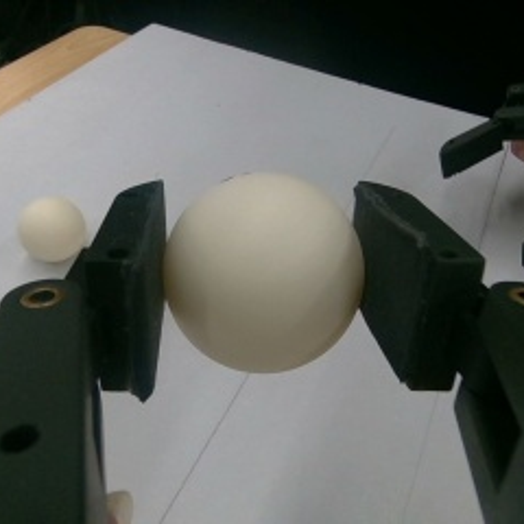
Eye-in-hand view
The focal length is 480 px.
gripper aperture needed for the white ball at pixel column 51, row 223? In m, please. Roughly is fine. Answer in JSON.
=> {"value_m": 0.04}
